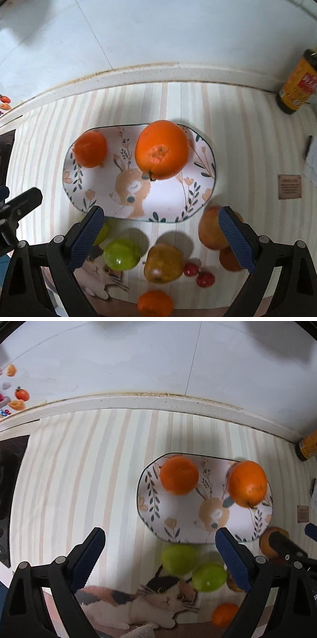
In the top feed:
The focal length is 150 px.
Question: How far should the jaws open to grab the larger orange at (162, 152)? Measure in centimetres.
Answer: 7.7 centimetres.

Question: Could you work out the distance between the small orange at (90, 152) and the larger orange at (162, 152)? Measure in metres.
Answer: 0.123 metres.

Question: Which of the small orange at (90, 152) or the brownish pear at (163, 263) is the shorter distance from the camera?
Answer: The brownish pear.

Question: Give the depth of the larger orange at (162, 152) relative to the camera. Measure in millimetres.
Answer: 182 millimetres.

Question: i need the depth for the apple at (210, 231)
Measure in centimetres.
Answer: 17.7 centimetres.

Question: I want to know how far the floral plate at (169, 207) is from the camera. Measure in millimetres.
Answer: 231 millimetres.

